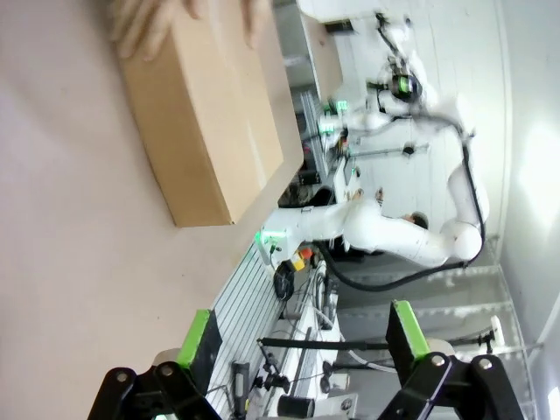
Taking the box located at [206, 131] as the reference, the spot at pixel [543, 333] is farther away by 170.9 cm.
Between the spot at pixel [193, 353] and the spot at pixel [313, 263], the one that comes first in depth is the spot at pixel [193, 353].
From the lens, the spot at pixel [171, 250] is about 45.5 cm away.
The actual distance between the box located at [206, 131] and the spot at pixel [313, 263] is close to 103.8 cm.
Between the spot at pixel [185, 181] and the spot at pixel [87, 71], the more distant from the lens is the spot at pixel [185, 181].
